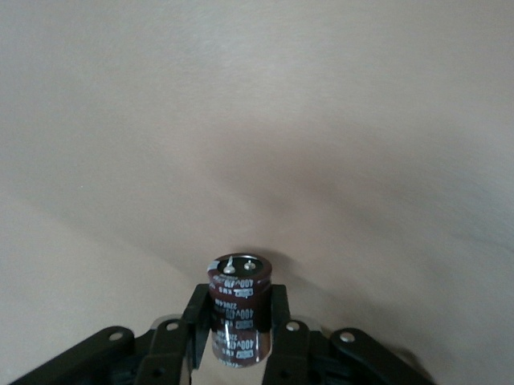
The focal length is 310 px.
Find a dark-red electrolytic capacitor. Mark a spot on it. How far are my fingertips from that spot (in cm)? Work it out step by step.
Where the fingertips would meet: pixel (240, 313), depth ≈ 16.4 cm
Dark-red electrolytic capacitor: pixel (238, 320), depth ≈ 13.8 cm
Ahead = object depth - fingertip depth = 13.8 - 16.4 = -2.6 cm
Right of the fingertips ≈ 0.1 cm
Down from the fingertips ≈ -0.7 cm
Distance = √(ahead² + right² + down²) = √((-2.6)² + 0.1² + (-0.7)²) = 2.7 cm
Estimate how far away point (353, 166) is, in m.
0.154
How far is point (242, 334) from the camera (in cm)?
13.9
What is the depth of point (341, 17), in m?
0.139
